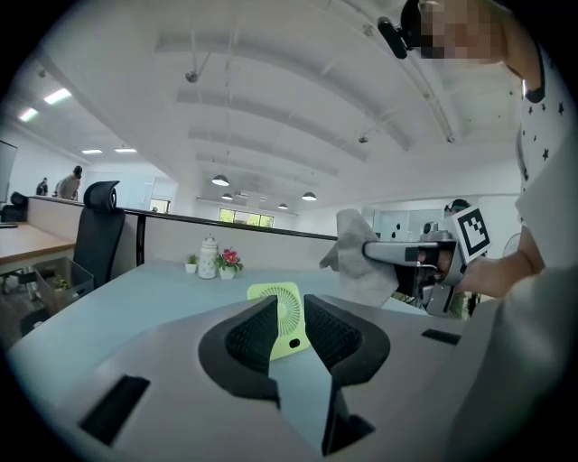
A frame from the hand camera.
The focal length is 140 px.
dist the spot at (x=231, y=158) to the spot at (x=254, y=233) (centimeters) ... 470.6
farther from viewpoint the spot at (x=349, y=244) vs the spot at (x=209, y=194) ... spot at (x=209, y=194)
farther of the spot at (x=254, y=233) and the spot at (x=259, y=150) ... spot at (x=259, y=150)
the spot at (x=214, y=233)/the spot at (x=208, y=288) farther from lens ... spot at (x=214, y=233)
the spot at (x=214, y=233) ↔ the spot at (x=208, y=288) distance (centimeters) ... 33.0
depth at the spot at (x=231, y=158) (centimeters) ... 428.3
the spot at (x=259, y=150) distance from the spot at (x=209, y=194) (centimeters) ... 331.9
